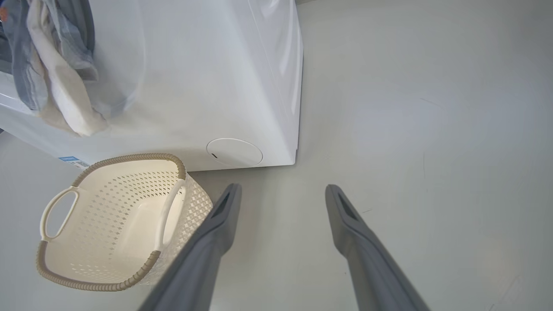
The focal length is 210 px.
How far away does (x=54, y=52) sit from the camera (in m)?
0.232

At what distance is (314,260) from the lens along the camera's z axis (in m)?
0.342

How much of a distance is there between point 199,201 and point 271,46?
0.291m

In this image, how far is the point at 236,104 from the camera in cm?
29.6

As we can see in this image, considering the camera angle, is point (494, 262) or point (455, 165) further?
point (455, 165)

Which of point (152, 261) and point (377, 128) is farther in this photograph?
point (377, 128)

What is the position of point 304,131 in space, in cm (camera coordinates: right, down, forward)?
(6.4, -5.4, 49.2)

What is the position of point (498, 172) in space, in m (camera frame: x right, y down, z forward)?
(0.359, 0.030, 0.330)

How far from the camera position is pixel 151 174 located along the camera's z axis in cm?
44.7

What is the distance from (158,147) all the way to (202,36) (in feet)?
0.935

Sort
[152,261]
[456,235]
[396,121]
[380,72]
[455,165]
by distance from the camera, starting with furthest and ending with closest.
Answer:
[380,72] → [396,121] → [455,165] → [456,235] → [152,261]

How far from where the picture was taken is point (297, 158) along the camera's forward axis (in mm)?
457

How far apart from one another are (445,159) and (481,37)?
373 mm

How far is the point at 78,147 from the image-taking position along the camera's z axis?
440mm

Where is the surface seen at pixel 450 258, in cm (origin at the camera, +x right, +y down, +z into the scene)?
(24.6, 14.9, 29.0)

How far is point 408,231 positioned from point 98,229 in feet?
2.033

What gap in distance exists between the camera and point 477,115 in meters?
0.393

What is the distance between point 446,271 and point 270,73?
0.371 meters

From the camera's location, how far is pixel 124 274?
42.5 centimetres

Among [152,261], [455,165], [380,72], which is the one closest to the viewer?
[152,261]

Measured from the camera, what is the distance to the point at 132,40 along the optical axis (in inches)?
9.43

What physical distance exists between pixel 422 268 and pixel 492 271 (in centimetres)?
8.7

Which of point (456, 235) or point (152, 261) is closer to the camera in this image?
point (152, 261)
